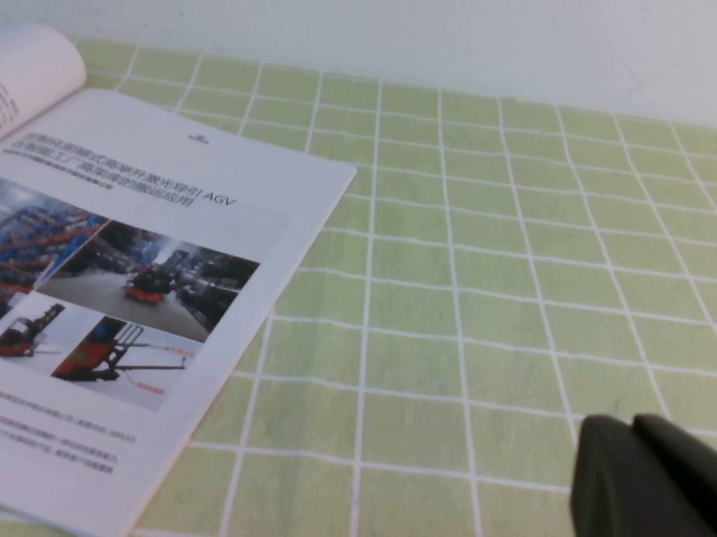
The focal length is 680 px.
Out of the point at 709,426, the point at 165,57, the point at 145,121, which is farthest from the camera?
the point at 165,57

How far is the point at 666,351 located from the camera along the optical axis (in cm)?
36.1

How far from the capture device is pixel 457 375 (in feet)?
1.074

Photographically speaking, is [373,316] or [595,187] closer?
[373,316]

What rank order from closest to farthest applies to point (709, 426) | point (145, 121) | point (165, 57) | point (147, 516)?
1. point (147, 516)
2. point (709, 426)
3. point (145, 121)
4. point (165, 57)

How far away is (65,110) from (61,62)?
31 mm

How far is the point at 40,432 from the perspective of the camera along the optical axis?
10.76 inches

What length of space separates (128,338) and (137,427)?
0.052 m

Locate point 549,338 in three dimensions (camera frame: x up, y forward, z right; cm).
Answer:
(-2.9, 35.7, 10.1)

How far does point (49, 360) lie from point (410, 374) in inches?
6.39

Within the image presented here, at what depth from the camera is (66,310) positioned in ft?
1.067

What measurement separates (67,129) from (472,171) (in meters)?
0.271

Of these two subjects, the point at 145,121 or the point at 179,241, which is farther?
the point at 145,121

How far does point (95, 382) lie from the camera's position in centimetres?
29.6

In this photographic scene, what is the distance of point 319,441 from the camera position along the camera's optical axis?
28.9cm

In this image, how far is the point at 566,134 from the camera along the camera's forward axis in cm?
53.5

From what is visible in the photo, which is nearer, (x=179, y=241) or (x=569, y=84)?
(x=179, y=241)

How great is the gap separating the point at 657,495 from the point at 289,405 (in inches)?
8.83

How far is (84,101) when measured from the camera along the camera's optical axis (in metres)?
0.477

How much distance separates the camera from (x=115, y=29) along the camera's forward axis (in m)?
0.556

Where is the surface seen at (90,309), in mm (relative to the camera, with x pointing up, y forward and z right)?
(-12, 327, -127)

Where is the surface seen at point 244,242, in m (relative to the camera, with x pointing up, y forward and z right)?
(0.023, 0.382, -0.063)

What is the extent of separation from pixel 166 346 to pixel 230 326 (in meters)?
0.032
